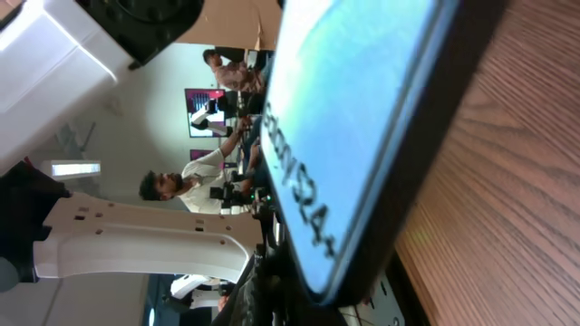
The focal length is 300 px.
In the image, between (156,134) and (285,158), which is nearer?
(285,158)

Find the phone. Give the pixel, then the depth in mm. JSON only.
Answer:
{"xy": [363, 118], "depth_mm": 43}

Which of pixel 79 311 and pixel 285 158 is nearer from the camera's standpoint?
pixel 285 158

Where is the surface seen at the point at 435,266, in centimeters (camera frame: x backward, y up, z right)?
(-28.6, -10.3, 14.5)

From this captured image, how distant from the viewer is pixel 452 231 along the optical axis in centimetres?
26.4

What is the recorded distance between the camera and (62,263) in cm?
25.0

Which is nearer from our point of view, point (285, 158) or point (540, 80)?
point (285, 158)

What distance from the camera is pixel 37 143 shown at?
0.203 meters

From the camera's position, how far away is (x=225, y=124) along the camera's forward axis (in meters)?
2.855

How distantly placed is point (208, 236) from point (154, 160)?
12.008 ft

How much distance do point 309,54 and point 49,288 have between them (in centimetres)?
457.3

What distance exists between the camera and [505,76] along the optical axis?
21.3cm

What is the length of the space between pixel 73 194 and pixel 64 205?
0.057ft

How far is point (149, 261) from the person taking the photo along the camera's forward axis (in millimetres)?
280

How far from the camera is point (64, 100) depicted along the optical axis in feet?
0.605

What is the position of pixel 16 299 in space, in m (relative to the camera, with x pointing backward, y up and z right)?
(-3.216, -1.515, -2.978)

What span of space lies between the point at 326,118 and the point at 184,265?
0.935ft

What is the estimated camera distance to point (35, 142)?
201 mm
